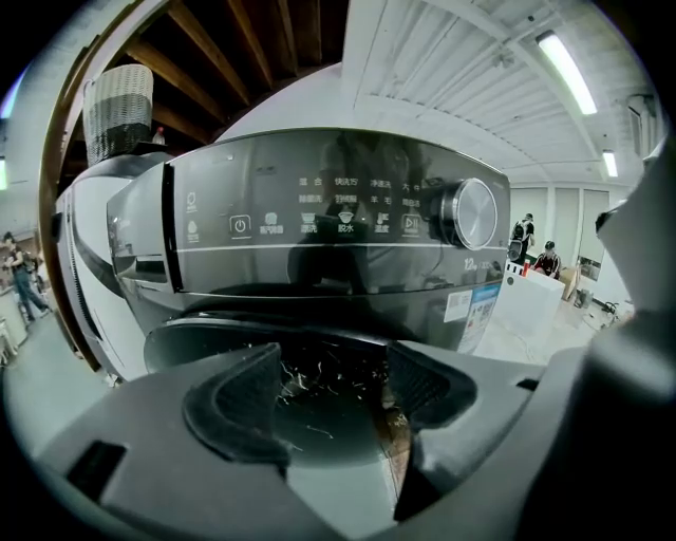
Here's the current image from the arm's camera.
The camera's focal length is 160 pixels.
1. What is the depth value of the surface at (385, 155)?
Roughly 114 mm.
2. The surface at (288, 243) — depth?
The camera is 129 mm from the surface at (288, 243).
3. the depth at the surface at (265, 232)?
The camera is 125 mm from the surface at (265, 232).
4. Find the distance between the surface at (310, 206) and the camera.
Close to 122 mm.
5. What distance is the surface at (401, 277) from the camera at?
Looks like 139 mm.
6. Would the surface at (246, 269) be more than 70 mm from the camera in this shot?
yes
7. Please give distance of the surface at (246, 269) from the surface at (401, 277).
Approximately 141 mm.
